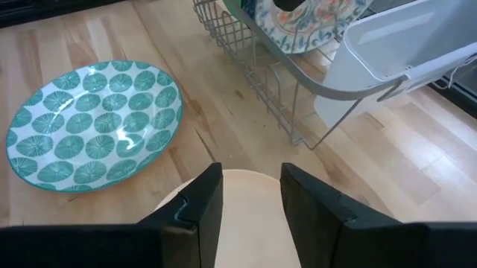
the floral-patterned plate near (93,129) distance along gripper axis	20 centimetres
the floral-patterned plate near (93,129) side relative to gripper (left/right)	Left
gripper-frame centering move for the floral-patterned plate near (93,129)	Left: 20 centimetres and down: 5 centimetres
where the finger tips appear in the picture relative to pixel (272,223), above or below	Above
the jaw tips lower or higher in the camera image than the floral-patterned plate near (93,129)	Lower
